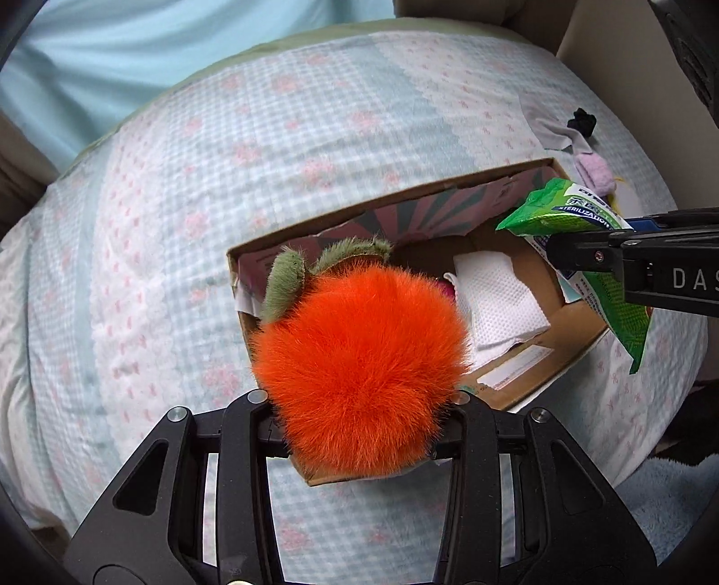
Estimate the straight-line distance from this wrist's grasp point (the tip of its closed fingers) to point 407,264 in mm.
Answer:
161

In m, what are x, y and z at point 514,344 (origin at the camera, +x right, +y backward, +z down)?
(0.145, -0.228, 0.064)

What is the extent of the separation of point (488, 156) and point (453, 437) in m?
0.364

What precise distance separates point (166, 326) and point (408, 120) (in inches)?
16.16

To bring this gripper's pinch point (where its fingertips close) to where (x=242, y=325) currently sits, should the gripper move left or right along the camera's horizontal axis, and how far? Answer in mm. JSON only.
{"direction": "left", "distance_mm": 77}

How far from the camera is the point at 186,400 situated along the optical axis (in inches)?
9.47

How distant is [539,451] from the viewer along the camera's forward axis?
50 millimetres

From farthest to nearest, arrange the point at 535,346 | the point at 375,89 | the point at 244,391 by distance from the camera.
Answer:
the point at 375,89
the point at 244,391
the point at 535,346

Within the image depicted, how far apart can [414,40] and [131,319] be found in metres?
0.687

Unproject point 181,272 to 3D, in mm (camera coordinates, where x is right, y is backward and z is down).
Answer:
(-216, -283, -4)

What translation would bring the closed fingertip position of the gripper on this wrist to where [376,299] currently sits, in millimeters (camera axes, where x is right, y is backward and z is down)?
(5, 45, -28)

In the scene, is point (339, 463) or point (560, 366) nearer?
point (339, 463)

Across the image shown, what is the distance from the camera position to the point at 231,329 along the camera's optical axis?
0.264 metres

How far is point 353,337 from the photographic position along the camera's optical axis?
0.077 metres

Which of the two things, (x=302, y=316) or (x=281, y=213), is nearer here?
(x=302, y=316)

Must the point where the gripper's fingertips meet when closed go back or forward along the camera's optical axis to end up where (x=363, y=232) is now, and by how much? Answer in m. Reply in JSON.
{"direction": "forward", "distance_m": 0.094}

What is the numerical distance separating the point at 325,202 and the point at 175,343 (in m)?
0.240

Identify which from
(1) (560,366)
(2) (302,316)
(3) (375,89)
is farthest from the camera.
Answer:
(3) (375,89)

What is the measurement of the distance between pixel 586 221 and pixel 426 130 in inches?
11.64

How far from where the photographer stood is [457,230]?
0.270 meters

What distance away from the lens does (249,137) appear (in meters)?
0.336

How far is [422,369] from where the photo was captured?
0.243 feet

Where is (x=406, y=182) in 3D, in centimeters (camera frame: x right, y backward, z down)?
(5.4, -31.1, -11.0)

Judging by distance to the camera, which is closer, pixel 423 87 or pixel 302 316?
pixel 302 316

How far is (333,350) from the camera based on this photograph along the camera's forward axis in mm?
75

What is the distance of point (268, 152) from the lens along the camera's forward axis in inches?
12.85

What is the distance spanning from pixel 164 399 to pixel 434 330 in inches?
12.77
